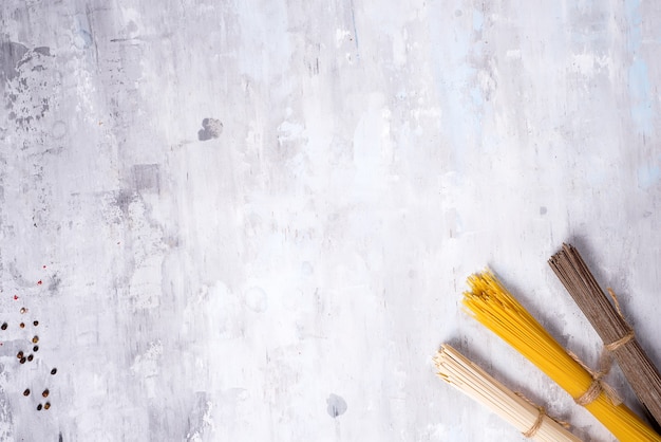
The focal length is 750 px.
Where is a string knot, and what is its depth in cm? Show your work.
Location: (539, 419)
Opposite edges: (514, 393), (568, 427)
Span in the image = sqrt((568 - 514)^2 + (427 - 393)^2) = 64 px
Actual span: about 5.1 cm
Distance = focal length * actual span / span in the image = 750 * 5.1 / 64 = 59.8 cm
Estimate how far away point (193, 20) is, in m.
0.634
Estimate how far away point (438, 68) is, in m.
0.627
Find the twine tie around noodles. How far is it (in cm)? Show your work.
Location: (597, 382)
Opposite edges: (602, 353), (612, 404)
Span in the image = sqrt((612 - 602)^2 + (404 - 353)^2) = 52 px
Actual span: about 4.1 cm
Distance = focal length * actual span / span in the image = 750 * 4.1 / 52 = 59.1 cm
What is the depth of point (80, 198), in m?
0.643
